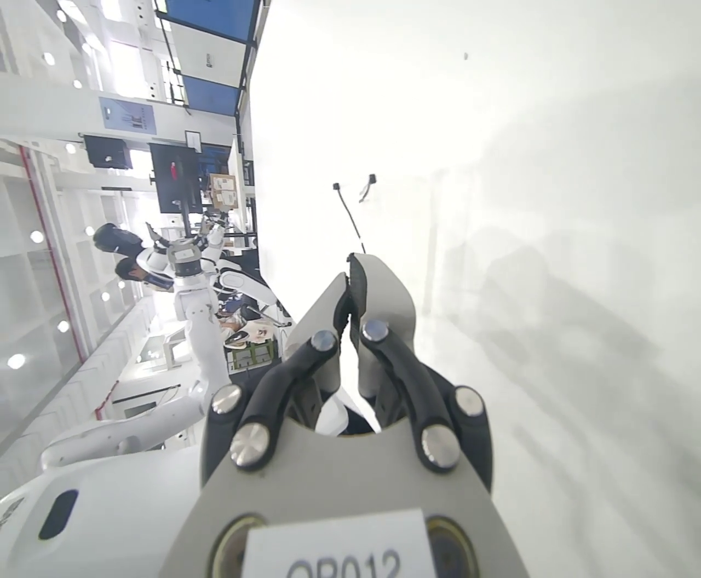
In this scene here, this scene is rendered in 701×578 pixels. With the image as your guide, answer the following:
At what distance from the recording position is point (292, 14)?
0.333m

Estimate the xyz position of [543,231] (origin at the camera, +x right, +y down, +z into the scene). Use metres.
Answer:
(0.078, -0.018, 0.103)

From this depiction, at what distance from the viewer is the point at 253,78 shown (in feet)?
2.087

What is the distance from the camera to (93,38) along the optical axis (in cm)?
396.1

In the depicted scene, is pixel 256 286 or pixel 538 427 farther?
pixel 256 286

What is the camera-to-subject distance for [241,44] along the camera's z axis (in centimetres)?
315.0

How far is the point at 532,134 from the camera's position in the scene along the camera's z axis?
103 millimetres

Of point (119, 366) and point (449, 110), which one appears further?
point (119, 366)

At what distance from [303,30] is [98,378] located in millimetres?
6393

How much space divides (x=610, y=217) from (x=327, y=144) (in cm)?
27.2

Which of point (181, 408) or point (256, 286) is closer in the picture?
point (181, 408)

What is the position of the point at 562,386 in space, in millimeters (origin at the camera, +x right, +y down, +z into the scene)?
(85, 46, 101)

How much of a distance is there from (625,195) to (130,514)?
60.3cm

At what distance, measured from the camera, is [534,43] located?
9.9cm

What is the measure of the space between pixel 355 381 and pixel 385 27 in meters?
0.312

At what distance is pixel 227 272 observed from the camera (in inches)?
73.74

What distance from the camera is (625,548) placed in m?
0.086

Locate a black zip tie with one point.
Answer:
[349,218]
